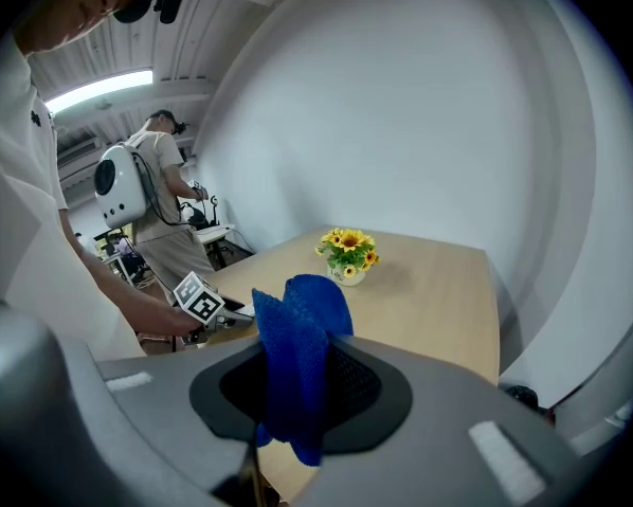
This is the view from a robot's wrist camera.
From the viewpoint of this photo, the spot at pixel column 317, row 264 is 651 millimeters away.
The distance of the spot at pixel column 224, row 164 from the spot at pixel column 208, row 166 is about 949 millimeters.
The photo places the spot at pixel column 208, row 166 at a depth of 2424 millimeters.
The spot at pixel column 410, row 176 lies at roughly 681 millimeters from the camera.
Depth-wise, of the spot at pixel column 213, row 358 and the spot at pixel column 343, row 250, the nearer is the spot at pixel column 213, row 358.
The depth of the spot at pixel column 347, row 343 is 85 millimeters.
In this image, the depth of the spot at pixel column 224, row 164 is roughly 1921 millimeters.
A string stretched from the spot at pixel column 213, row 358 to the spot at pixel column 317, row 264 would measure 596 millimeters.
